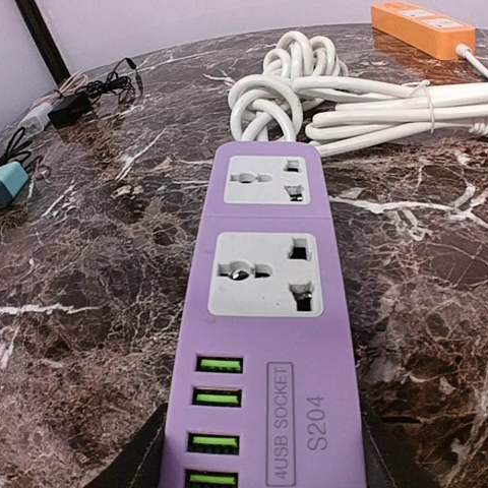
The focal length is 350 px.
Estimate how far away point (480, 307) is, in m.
0.119
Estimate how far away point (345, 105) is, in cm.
18.4
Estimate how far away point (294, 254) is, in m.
0.119
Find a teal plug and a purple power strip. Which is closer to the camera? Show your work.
Teal plug: pixel (6, 182), depth ≈ 26.9 cm
Purple power strip: pixel (296, 422), depth ≈ 7.7 cm
Compare the depths: 7.7 < 26.9
Closer to the camera: purple power strip
